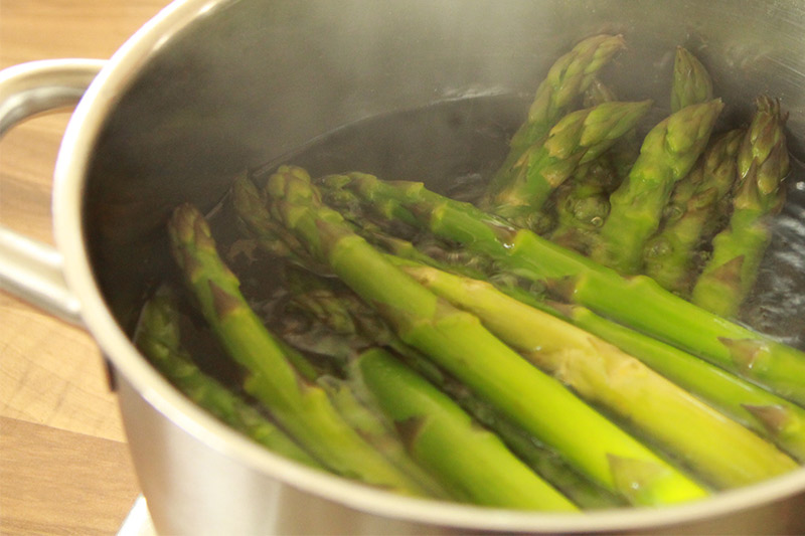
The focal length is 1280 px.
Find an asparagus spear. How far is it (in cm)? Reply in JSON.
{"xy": [476, 351], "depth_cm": 29.7}
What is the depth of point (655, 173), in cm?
37.3
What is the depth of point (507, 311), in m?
0.311
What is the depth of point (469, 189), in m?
0.384
